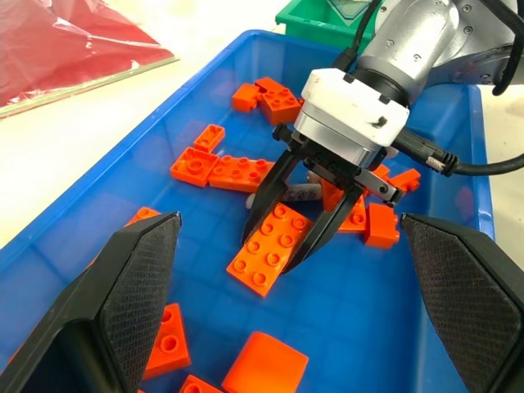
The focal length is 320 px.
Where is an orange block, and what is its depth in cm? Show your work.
Location: (259, 262)
Edges: (252, 236), (288, 260)
Size in the image = sqrt((288 - 252)**2 + (260 - 236)**2) = 43 px
Physical size ~ 2.9 cm
Distance = focal length * physical size / size in the image = 320 * 2.9 / 43 = 21.6 cm
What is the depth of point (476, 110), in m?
0.26
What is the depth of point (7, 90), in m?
0.32
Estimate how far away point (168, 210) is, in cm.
24.3
